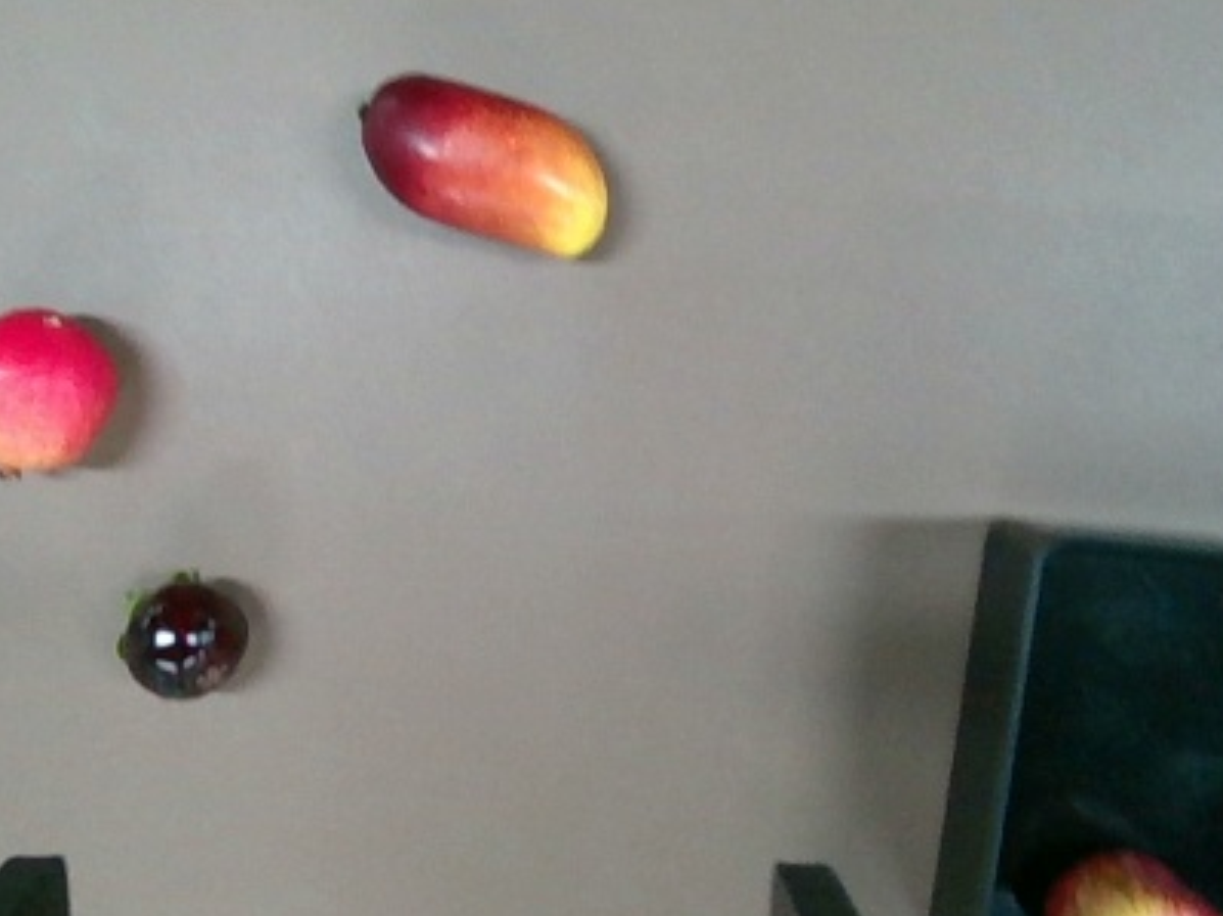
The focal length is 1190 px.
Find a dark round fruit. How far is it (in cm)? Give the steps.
Position in the image: (185, 641)
Opposite edges: (131, 614), (238, 667)
Apparent size = sqrt((238 - 131)**2 + (667 - 614)**2) = 119 px
Actual size ~ 5.9 cm
Depth = focal length * actual size / apparent size = 1190 * 5.9 / 119 = 59.0 cm
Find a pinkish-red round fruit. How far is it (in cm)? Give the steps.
Position in the image: (35, 387)
Opposite edges: (36, 310), (36, 473)
Apparent size = 473 - 310 = 163 px
Actual size ~ 7.8 cm
Depth = focal length * actual size / apparent size = 1190 * 7.8 / 163 = 56.9 cm
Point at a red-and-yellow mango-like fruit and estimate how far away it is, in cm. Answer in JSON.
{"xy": [485, 166], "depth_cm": 52.8}
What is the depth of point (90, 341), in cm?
58.2
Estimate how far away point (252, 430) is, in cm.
61.4
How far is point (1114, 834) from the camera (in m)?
0.578
